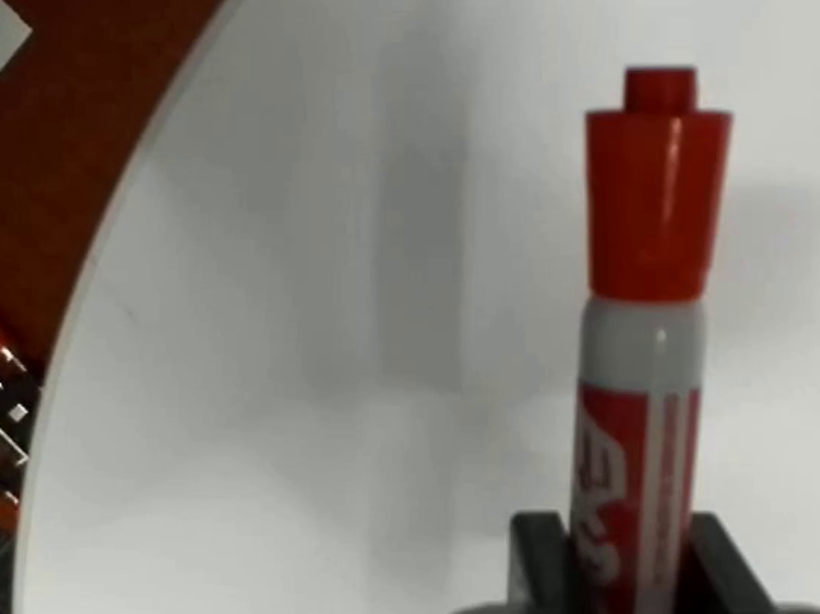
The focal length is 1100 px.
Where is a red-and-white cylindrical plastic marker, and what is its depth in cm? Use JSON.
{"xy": [654, 141], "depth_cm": 13.0}
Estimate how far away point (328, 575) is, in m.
0.265
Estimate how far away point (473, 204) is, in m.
0.232
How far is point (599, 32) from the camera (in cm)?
21.9
